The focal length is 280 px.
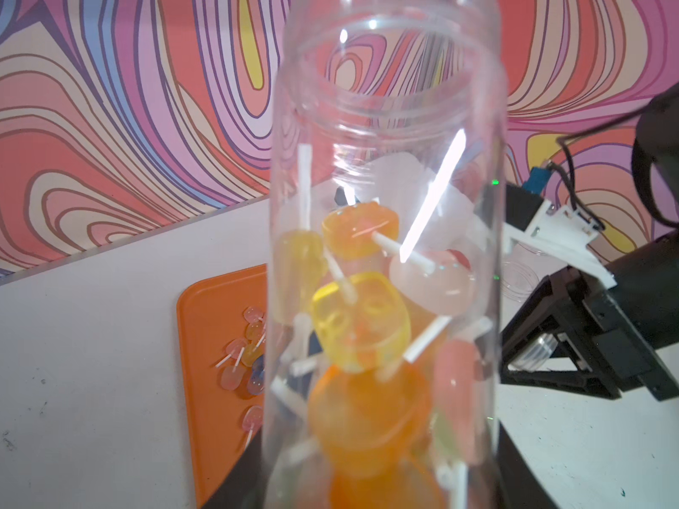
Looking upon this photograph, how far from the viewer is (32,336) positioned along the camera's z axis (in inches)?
13.74

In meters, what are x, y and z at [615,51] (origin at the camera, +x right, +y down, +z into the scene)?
(0.479, -0.330, 0.454)

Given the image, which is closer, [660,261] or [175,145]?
[660,261]

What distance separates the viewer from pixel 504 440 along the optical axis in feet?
0.231

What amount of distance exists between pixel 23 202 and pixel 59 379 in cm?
22.8

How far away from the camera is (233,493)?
63 mm

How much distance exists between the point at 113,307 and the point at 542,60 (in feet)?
2.714

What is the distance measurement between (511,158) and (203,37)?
0.649 m

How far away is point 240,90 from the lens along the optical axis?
48.5cm

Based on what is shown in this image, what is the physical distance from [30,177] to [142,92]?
16.8cm

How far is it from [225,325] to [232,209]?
255 mm

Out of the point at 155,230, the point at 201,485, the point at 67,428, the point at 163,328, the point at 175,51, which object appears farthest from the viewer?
the point at 155,230

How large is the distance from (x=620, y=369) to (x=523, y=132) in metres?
0.603

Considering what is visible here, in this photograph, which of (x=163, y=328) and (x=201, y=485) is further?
(x=163, y=328)

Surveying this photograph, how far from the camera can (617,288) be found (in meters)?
0.171

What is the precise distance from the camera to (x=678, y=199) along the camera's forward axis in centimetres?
14.6

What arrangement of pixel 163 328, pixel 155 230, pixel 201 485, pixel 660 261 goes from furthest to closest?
pixel 155 230 → pixel 163 328 → pixel 201 485 → pixel 660 261

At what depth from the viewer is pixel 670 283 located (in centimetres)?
15.4

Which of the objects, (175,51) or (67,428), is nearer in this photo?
(67,428)

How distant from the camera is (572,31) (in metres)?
0.489

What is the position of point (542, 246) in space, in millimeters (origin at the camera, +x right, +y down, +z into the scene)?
(140, -5, 186)

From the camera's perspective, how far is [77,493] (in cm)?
25.9

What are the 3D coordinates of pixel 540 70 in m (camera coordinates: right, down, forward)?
(0.409, -0.352, 0.546)
